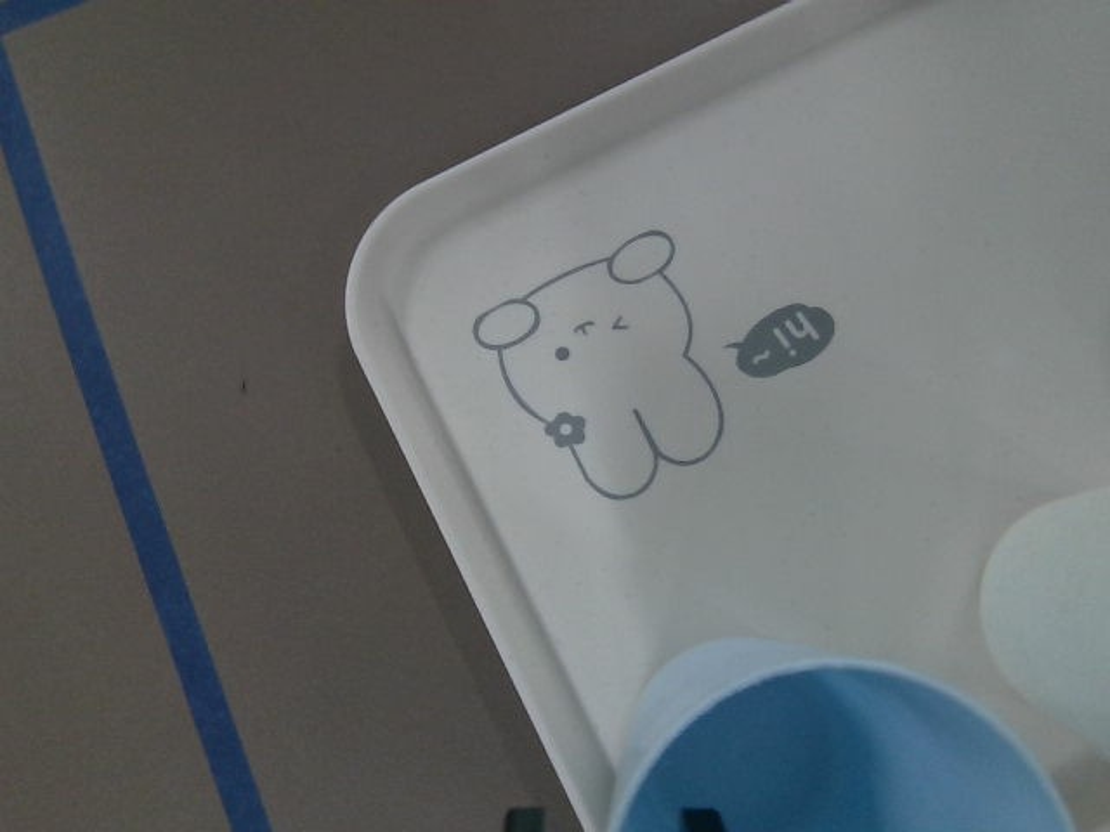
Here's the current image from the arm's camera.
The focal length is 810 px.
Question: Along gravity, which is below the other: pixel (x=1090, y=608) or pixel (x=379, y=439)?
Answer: pixel (x=379, y=439)

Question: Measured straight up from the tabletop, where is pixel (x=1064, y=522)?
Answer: 16mm

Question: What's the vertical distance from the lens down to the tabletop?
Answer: 218mm

